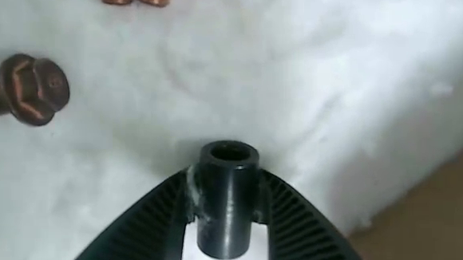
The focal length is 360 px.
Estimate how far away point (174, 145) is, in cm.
12.9
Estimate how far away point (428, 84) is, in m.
0.118
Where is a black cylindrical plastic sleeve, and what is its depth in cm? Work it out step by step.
Pixel: (227, 207)
Endpoints: (227, 141), (227, 259)
Size in the image = 259 - 141 = 118 px
Real size ≈ 4.1 cm
Depth = focal length * real size / size in the image = 360 * 4.1 / 118 = 12.5 cm
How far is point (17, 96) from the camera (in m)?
0.107
